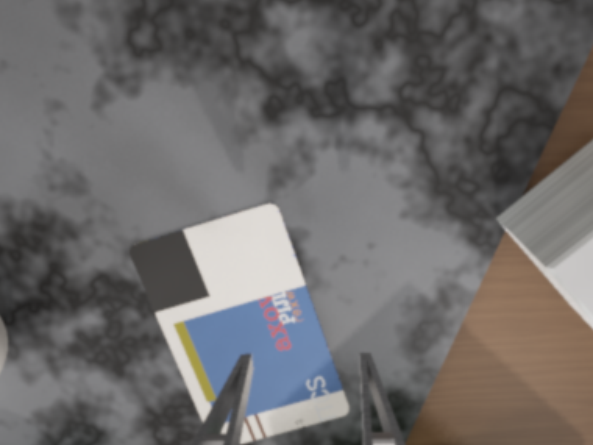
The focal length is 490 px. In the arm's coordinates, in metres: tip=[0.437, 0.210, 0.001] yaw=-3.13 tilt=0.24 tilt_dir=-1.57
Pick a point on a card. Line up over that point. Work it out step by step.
Card: pixel (242, 309)
Going straight down, the gripper lands at: (313, 296)
Offset right in the picture ≈ -0.025 m
Offset up in the picture ≈ -0.004 m
Picture right, in the arm's axes = (cos(yaw), sin(yaw)) = (cos(-3.13), sin(-3.13)) = (-1.000, -0.012)
Picture up, in the arm's axes = (-sin(yaw), cos(yaw)) = (0.012, -1.000)
Move = offset right * picture right + offset up * picture up = -0.025 * (-1.000, -0.012) + (-0.004) * (0.012, -1.000) = (0.025, 0.004) m
Goal = tip + move = (0.437, 0.210) + (0.025, 0.004) = (0.462, 0.214) m
Length of the move = sqrt(0.025^2 + 0.004^2) = 0.025 m
Already lined up (within 0.02 m)? 0.025 >= 0.02, so no
